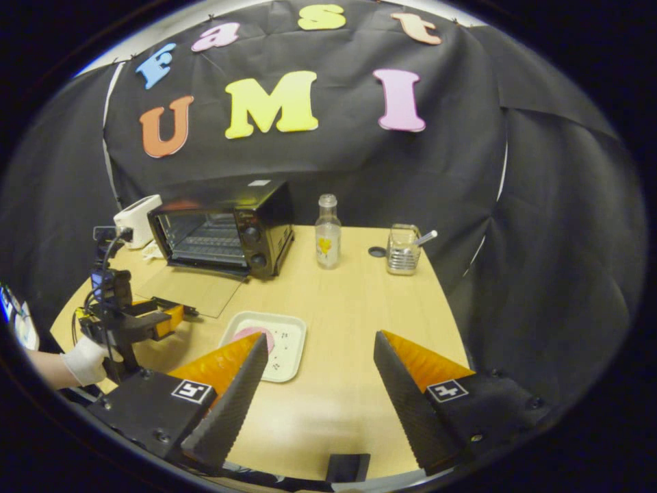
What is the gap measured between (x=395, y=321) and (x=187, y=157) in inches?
38.90

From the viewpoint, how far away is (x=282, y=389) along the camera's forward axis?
25.0 centimetres

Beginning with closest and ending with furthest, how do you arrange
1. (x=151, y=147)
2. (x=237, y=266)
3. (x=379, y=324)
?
(x=379, y=324), (x=237, y=266), (x=151, y=147)

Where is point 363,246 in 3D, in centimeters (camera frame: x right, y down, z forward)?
(10.0, 0.1, 62.6)

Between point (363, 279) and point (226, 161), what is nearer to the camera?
point (363, 279)

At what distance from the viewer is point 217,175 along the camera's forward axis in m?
0.772

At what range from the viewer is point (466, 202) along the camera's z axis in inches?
29.96

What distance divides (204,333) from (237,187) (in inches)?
16.85

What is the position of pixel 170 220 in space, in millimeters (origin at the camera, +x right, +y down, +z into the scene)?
(-429, -86, 479)

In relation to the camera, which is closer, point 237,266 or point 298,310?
point 298,310

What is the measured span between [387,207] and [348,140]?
31.8 centimetres

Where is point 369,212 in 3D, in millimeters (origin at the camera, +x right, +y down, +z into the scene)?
(161, -149, 833)

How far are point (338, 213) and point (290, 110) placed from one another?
0.491 meters

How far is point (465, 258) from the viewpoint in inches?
35.44

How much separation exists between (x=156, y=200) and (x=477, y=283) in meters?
1.441

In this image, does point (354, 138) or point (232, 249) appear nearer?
point (232, 249)

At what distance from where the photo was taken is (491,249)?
0.752m

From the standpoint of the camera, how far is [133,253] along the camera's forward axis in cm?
58.7

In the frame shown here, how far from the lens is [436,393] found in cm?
6.2

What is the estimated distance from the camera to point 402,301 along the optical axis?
0.421 metres

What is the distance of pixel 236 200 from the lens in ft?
1.461

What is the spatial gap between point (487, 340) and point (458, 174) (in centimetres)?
77.9

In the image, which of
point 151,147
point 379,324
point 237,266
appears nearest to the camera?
point 379,324
